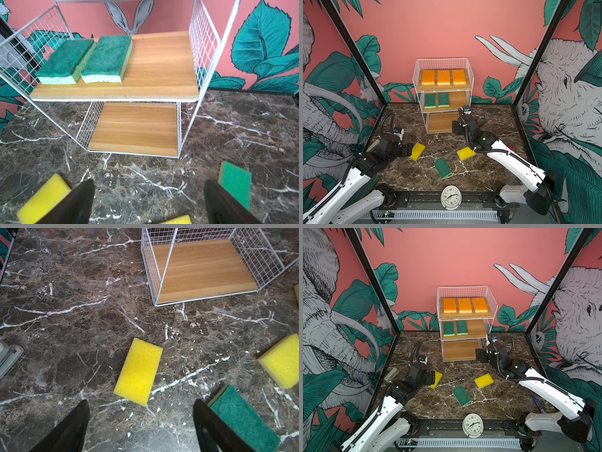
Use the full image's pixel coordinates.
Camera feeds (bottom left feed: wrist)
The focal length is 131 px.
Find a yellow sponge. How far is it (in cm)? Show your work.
Location: (138, 371)
Opposite edges: (123, 365), (154, 377)
Size in the image = √((154 − 123)² + (377 − 365)²) = 33 px
Real size ≈ 6.9 cm
Depth = focal length × real size ÷ size in the image = 131 × 6.9 ÷ 33 = 27.4 cm
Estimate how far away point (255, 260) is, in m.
0.42
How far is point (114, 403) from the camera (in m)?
0.26
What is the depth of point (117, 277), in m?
0.37
